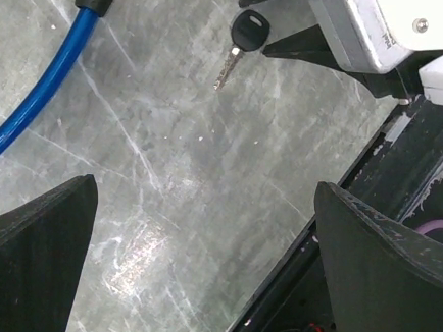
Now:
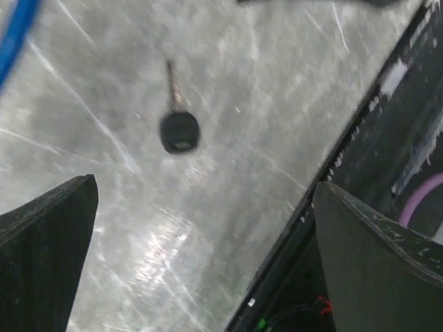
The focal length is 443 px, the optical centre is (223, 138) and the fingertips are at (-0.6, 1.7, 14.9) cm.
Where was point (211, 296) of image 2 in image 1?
[212, 313]
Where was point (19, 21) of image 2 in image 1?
[73, 40]
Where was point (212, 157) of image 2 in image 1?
[228, 183]
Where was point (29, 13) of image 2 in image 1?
[82, 34]
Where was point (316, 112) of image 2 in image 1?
[325, 152]
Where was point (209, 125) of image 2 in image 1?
[229, 154]
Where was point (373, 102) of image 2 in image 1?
[376, 147]
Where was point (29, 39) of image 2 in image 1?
[78, 57]
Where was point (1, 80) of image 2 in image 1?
[52, 92]
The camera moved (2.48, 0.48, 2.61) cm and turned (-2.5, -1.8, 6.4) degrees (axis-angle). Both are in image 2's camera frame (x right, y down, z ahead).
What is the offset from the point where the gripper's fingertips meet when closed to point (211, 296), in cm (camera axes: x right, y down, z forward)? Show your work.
In image 1: (212, 313)
Lens distortion: small
Without the rotation = (212, 313) rotated by (2.5, 1.8, -6.4) degrees = (244, 290)
Shift in x = 244 - 211 = 33 px
Pixels from centre = 244 - 223 = 21 px
Depth = (focal length * move right - pixels from centre * move ahead) / shift = (443 * 2.48 - 21 * 2.61) / 33 = (1098.64 - 54.81) / 33 = 1043.83 / 33 = 31.6 cm
Right of the camera ≈ -0.8 cm
Down from the camera ≈ 11.4 cm
Offset = (right, down, depth) - fingertips = (-0.8, 11.4, 31.6) - (-0.6, 1.7, 14.9) = (-0.2, 9.7, 16.7) cm
Between the fingers? no
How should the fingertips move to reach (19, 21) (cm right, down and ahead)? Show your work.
In image 1: (73, 40)
Lens distortion: small
Without the rotation = (73, 40) rotated by (2.5, 1.8, -6.4) degrees = (76, 37)
Shift in x = 76 - 19 = 57 px
Pixels from centre = 76 - 223 = -147 px
Depth = (focal length * move right - pixels from centre * move ahead) / shift = (443 * 2.48 - (-147) * 2.61) / 57 = (1098.64 - (-383.67)) / 57 = 1482.31 / 57 = 26.0 cm
Right of the camera = (x - centre x) * depth / focal length = (19 - 223) * 26.0 / 443 = -12.0 cm
Down from the camera = (y - centre y) * depth / focal length = (21 - 138) * 26.0 / 443 = -6.9 cm
Offset = (right, down, depth) - fingertips = (-12.0, -6.9, 26.0) - (-0.6, 1.7, 14.9) = (-11.4, -8.6, 11.1) cm
Between the fingers? no
